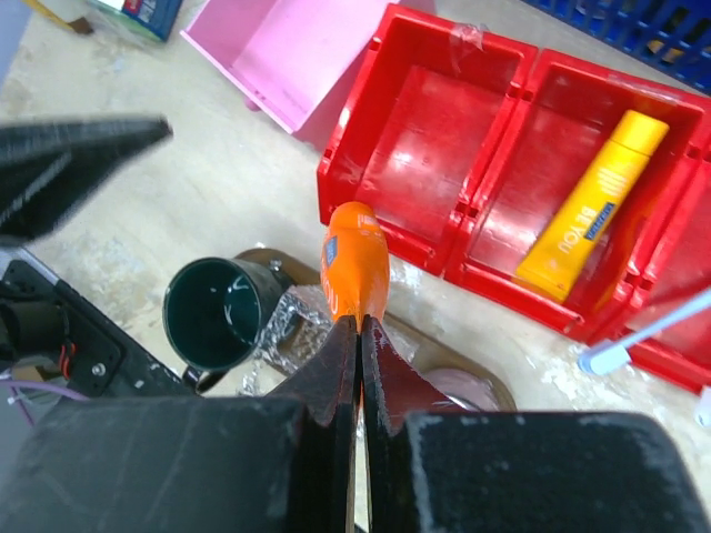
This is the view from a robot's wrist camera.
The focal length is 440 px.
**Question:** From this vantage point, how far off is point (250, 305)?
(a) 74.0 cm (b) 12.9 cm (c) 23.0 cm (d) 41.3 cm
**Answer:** d

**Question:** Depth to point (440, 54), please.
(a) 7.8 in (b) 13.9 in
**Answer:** b

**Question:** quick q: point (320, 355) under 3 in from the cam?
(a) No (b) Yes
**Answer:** a

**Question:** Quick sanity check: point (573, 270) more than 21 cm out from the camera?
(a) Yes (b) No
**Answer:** a

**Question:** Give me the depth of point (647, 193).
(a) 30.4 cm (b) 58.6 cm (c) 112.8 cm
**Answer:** a

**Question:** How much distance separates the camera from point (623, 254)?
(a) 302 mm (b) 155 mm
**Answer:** a

